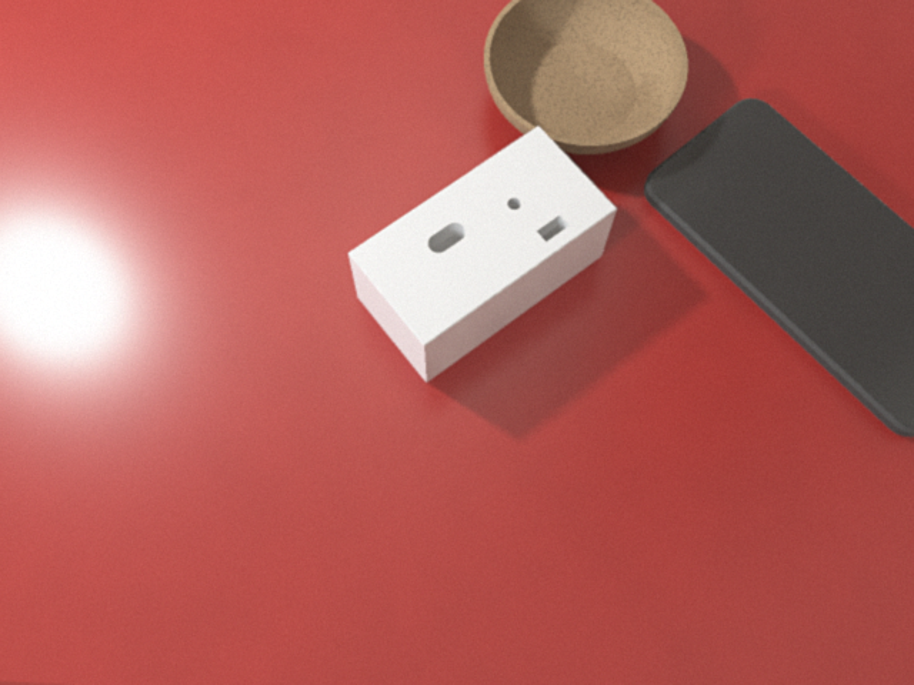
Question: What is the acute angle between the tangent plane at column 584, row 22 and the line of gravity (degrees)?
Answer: 51

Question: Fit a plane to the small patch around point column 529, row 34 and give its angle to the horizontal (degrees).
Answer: 41

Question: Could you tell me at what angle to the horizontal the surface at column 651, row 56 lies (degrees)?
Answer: 43

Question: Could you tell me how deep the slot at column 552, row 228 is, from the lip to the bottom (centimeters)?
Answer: 1

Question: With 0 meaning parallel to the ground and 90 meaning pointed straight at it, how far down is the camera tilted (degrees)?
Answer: 69

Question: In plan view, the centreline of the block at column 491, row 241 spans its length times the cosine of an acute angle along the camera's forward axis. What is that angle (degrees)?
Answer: 51

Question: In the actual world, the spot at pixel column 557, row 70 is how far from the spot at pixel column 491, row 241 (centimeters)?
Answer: 12

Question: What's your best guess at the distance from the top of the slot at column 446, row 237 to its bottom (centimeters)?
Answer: 1

